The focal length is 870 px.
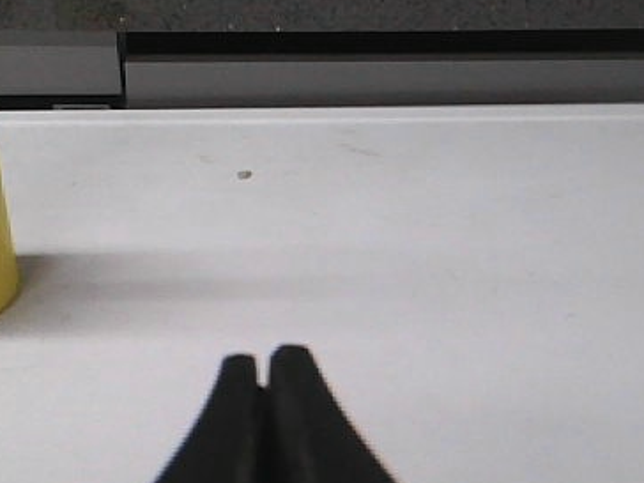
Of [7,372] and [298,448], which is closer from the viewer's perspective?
[298,448]

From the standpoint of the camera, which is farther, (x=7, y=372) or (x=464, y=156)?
(x=464, y=156)

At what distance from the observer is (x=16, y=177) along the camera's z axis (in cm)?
49.7

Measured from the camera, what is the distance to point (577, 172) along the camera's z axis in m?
0.52

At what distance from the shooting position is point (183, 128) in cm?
55.4

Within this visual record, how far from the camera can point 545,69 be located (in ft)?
1.94

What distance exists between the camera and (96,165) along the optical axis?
51.2cm

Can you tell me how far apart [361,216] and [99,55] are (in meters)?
0.23

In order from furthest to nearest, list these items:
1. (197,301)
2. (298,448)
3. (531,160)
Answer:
(531,160) → (197,301) → (298,448)

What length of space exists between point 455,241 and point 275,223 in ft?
0.31

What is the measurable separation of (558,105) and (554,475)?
325 millimetres

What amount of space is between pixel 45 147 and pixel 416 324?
10.55 inches

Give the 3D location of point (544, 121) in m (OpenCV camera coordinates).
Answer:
(0.144, -0.079, 0.575)

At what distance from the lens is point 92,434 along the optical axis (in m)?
0.34

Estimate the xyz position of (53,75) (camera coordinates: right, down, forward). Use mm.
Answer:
(-182, -112, 575)

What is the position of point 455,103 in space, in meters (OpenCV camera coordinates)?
(0.092, -0.095, 0.602)

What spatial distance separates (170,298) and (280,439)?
32.4cm

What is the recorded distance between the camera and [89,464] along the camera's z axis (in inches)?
12.75

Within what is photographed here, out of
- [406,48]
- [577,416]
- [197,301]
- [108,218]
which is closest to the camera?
[577,416]

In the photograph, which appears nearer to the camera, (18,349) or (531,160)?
(18,349)

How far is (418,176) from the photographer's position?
51.2 cm

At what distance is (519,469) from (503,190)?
0.20m

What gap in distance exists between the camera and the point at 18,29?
538 millimetres
